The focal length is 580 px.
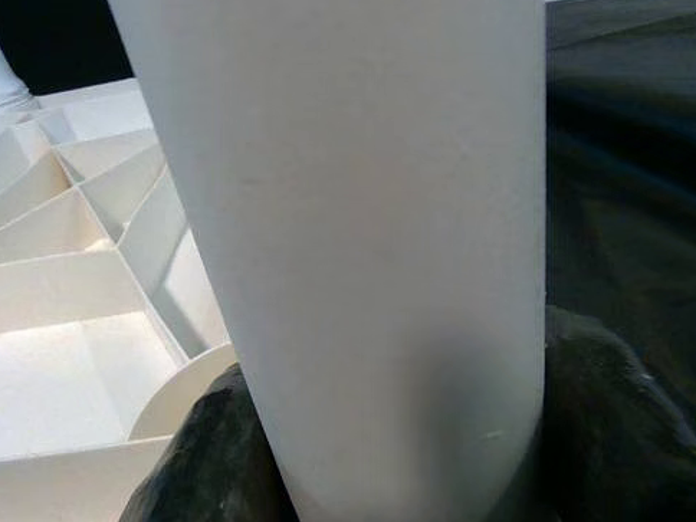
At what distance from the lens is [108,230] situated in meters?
0.313

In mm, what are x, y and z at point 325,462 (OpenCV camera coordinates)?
(-2, 21, 60)

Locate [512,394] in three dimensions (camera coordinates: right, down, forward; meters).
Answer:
(0.017, 0.014, 0.059)

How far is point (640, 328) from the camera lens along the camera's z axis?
22.4cm

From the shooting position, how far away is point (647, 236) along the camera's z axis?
0.905ft

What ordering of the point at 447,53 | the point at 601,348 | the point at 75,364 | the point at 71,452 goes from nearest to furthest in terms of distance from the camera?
the point at 447,53, the point at 601,348, the point at 71,452, the point at 75,364

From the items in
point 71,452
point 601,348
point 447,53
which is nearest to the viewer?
point 447,53

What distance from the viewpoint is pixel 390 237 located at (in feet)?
0.170

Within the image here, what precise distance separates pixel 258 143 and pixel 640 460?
48mm

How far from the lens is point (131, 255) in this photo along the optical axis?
27.0 centimetres

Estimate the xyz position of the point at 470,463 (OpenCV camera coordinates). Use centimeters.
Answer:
(1.3, 2.1, 6.0)

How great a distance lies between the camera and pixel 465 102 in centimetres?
5.1

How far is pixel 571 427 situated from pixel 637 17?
553 millimetres

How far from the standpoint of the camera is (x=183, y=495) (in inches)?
2.34

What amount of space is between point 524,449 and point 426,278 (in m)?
0.025

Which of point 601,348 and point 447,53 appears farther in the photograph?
point 601,348

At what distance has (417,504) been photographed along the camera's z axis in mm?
61

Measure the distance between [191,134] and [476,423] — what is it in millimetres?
39

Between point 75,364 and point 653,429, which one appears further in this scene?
point 75,364

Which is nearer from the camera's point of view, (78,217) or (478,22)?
(478,22)

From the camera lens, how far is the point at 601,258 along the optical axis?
269 millimetres

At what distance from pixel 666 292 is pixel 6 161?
392 millimetres

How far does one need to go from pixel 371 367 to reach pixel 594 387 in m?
0.028
